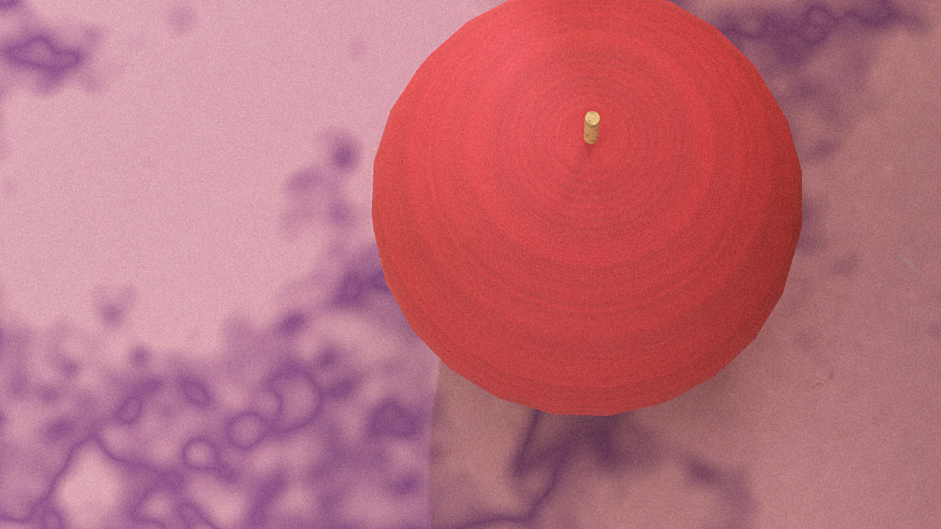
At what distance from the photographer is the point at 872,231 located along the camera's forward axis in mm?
675

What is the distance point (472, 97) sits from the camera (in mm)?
612

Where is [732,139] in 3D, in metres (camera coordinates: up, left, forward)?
(0.022, -0.047, 0.610)

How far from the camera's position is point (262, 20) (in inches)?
27.15

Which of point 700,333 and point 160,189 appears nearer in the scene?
point 700,333

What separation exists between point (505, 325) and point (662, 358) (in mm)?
29

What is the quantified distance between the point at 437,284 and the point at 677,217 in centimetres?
4.5

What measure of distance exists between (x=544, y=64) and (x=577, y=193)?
0.025 metres

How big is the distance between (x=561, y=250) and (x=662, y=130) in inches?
1.10

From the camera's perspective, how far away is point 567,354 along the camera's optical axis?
0.611 m

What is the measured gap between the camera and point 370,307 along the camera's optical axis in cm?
67.2

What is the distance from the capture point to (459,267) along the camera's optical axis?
609 millimetres

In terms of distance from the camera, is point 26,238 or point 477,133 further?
point 26,238

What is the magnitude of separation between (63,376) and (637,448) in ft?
0.369

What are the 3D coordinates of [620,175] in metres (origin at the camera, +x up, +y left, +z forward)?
(0.016, -0.026, 0.602)

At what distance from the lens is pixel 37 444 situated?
0.665m

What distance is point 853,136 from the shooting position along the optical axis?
681mm

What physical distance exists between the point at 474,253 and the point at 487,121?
0.024 metres

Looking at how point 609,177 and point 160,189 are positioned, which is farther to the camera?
point 160,189

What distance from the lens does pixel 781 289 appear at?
630 mm

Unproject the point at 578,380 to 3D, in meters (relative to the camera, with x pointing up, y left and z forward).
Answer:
(-0.021, -0.019, 0.616)
